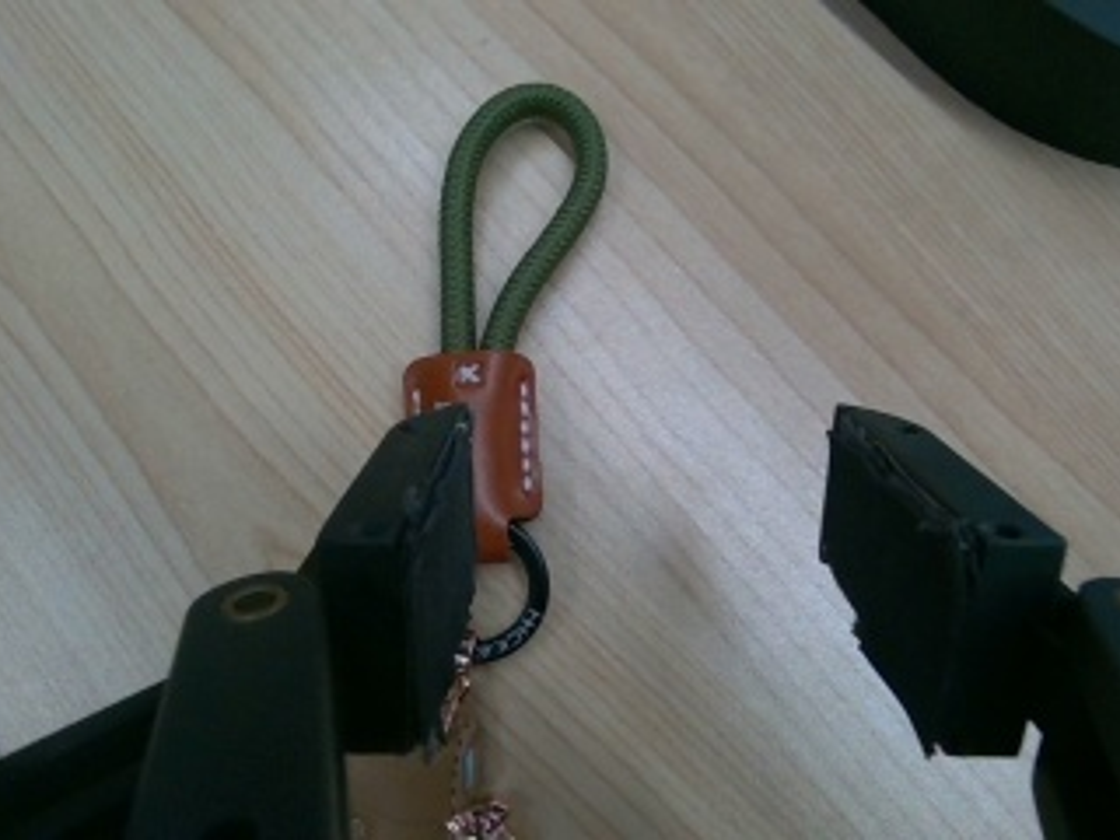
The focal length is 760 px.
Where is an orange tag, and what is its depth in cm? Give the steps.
Location: (481, 376)
Edges: (466, 351), (481, 557)
Apparent span = sqrt((481 - 466)^2 + (557 - 351)^2) = 207 px
Actual span: about 3.9 cm
Depth = focal length * actual span / apparent span = 760 * 3.9 / 207 = 14.3 cm
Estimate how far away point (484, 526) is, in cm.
13.8
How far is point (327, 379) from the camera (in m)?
0.155
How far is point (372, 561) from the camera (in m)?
0.071
